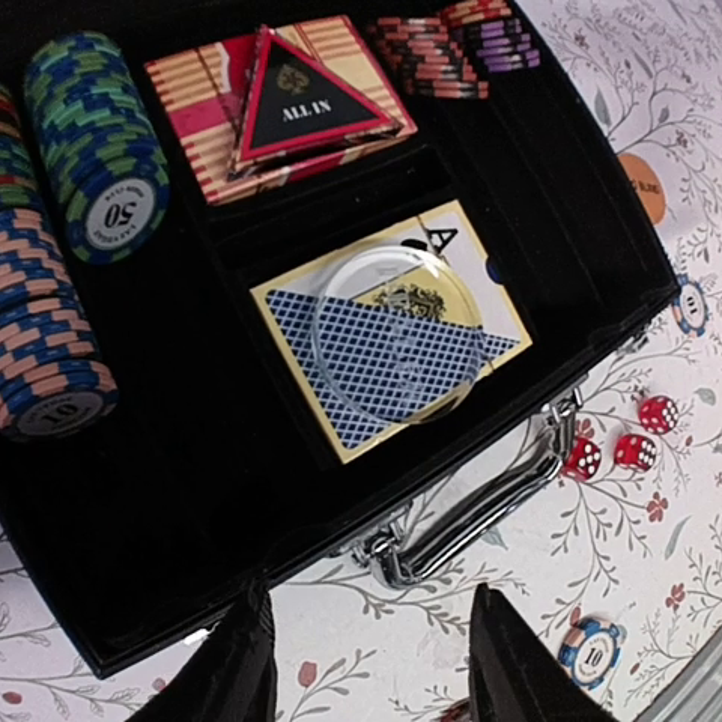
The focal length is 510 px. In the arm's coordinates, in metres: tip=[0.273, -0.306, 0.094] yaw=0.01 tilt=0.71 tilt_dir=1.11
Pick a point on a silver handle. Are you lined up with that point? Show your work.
Silver handle: at (474, 513)
Spot straight below the gripper: (305, 557)
Gap right in the image ≈ 0.075 m
Gap up in the image ≈ 0.006 m
Image right, in the arm's axes = (cos(yaw), sin(yaw)) = (cos(0.01), sin(0.01)) = (1.000, 0.010)
Image up, in the arm's axes = (-sin(yaw), cos(yaw)) = (-0.010, 1.000)
Move = gap right × image right + gap up × image up = 0.075 × (1.000, 0.010) + 0.006 × (-0.010, 1.000) = (0.075, 0.007) m
Target = tip + move = (0.273, -0.306) + (0.075, 0.007) = (0.348, -0.299) m
Length of the move = √(0.075² + 0.007²) = 0.075 m
Lined up (within 0.02 m)? 0.075 ≥ 0.02, so no
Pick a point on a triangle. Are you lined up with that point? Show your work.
Triangle: at (303, 98)
Spot straight below the gripper: (305, 557)
Gap right in the image ≈ -0.006 m
Gap up in the image ≈ 0.154 m
Image right, in the arm's axes = (cos(yaw), sin(yaw)) = (cos(0.01), sin(0.01)) = (1.000, 0.010)
Image up, in the arm's axes = (-sin(yaw), cos(yaw)) = (-0.010, 1.000)
Move = gap right × image right + gap up × image up = -0.006 × (1.000, 0.010) + 0.154 × (-0.010, 1.000) = (-0.008, 0.154) m
Target = tip + move = (0.273, -0.306) + (-0.008, 0.154) = (0.265, -0.152) m
Length of the move = √((-0.008)² + 0.154²) = 0.154 m
Lined up (within 0.02 m)? 0.154 ≥ 0.02, so no
